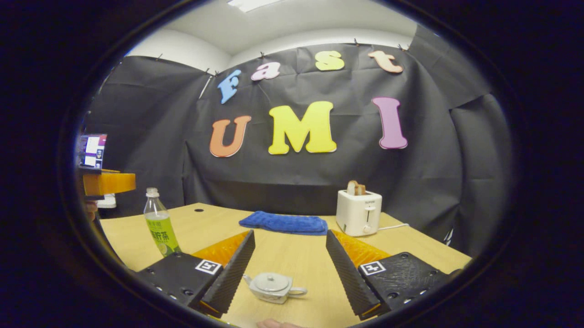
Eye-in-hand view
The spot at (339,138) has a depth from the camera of twenty-five inches.
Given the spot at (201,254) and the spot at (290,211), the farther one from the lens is the spot at (290,211).
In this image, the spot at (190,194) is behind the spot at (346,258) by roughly twenty-nine inches.
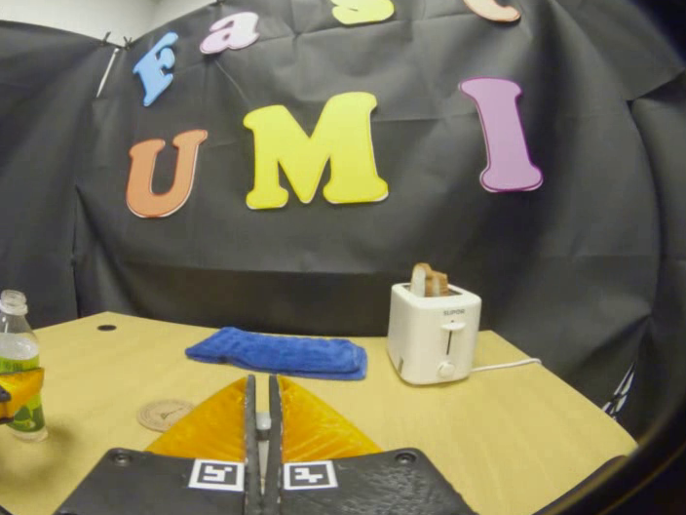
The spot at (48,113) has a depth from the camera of twenty-five inches.
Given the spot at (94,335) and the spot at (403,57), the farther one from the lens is the spot at (403,57).
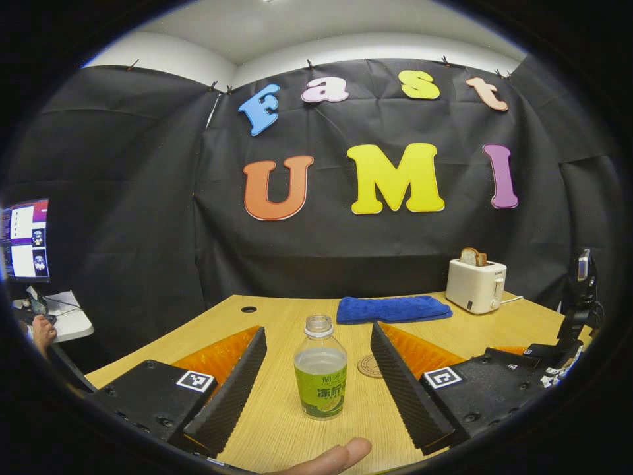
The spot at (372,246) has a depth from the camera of twenty-seven inches.
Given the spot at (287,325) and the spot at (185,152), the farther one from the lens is the spot at (185,152).
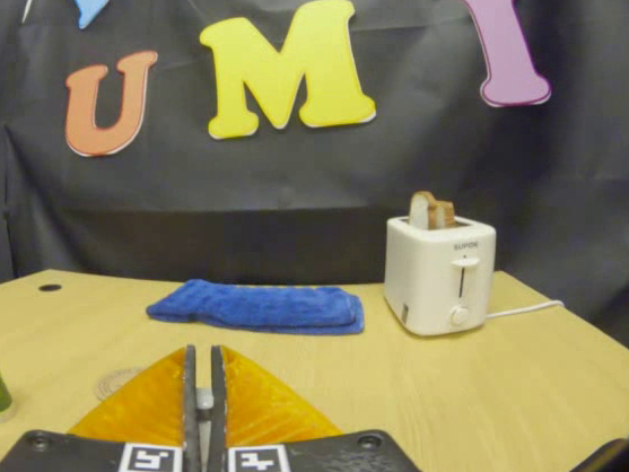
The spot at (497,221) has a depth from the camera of twenty-five inches.
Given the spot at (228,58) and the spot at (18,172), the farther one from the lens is the spot at (18,172).
